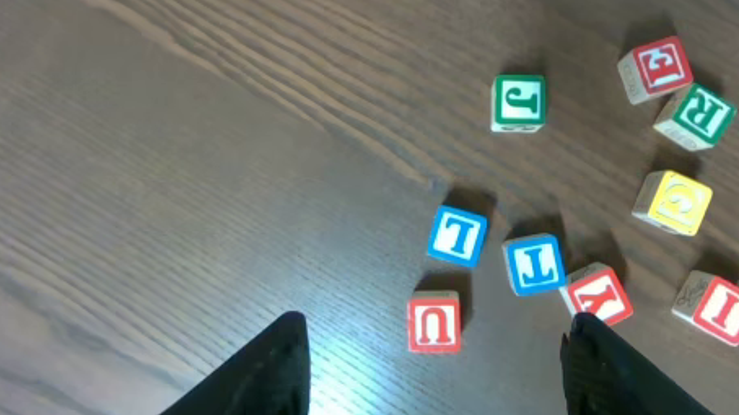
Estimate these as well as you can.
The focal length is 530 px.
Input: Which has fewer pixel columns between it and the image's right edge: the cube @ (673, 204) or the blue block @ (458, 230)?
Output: the cube
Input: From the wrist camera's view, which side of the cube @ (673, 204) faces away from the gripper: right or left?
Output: right
